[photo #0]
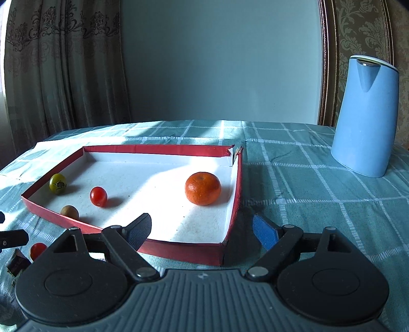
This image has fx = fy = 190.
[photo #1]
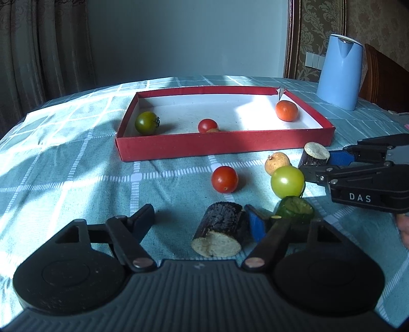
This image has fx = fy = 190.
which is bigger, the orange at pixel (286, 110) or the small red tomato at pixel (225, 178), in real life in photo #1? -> orange
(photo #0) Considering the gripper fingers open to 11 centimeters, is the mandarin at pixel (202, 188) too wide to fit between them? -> no
